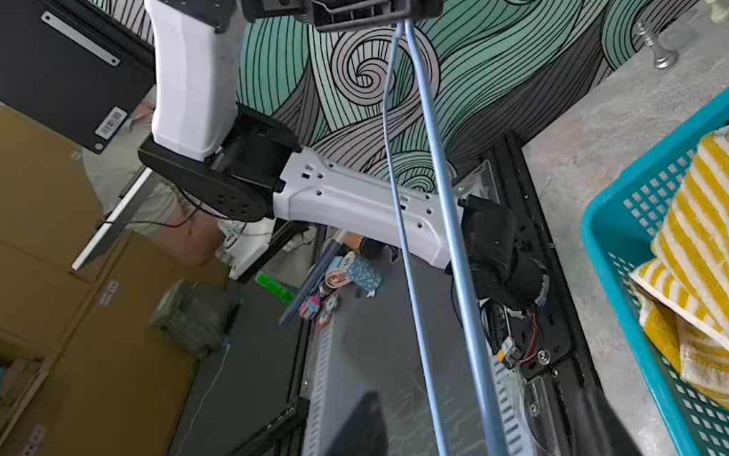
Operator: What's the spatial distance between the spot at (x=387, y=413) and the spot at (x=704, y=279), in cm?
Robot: Around 51.3 centimetres
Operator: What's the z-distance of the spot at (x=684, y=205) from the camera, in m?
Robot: Around 0.340 metres
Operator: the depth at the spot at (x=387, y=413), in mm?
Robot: Around 734 millimetres
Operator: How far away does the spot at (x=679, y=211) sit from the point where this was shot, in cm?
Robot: Around 34.5 centimetres
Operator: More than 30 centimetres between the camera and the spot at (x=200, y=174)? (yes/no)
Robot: Yes
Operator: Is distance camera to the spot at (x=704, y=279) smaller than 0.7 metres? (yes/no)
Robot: Yes
